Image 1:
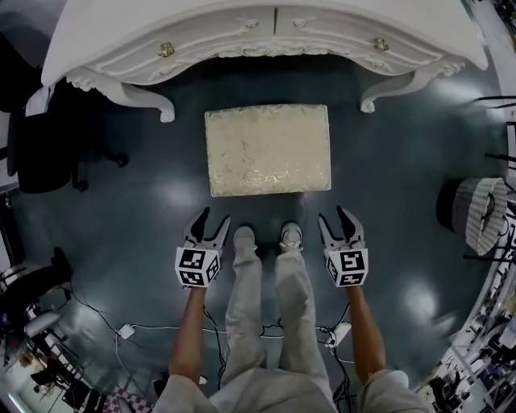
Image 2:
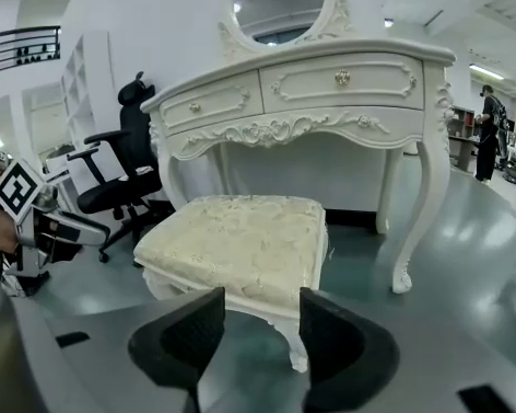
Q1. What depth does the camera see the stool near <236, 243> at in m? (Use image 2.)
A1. Depth: 0.253 m.

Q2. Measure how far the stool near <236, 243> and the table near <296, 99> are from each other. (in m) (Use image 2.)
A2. ~0.361 m

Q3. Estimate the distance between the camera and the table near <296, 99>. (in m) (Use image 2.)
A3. Somewhere near 0.362 m.

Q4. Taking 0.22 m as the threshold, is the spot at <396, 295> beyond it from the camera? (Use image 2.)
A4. yes

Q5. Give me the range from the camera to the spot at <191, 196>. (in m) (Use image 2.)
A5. Its depth is about 1.303 m.

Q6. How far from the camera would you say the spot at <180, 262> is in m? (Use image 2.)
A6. The spot at <180, 262> sits about 0.239 m away.

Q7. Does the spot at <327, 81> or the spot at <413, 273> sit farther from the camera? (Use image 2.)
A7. The spot at <413, 273> lies farther out.

